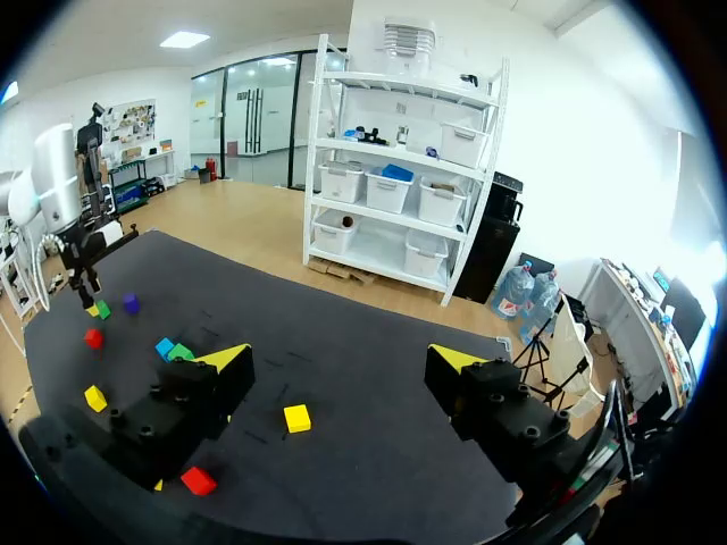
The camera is 34.9 cm above the table.
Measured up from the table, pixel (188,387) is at 28.1 cm.
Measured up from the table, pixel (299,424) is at 3.0 cm.
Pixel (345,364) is 0.0 cm above the table.
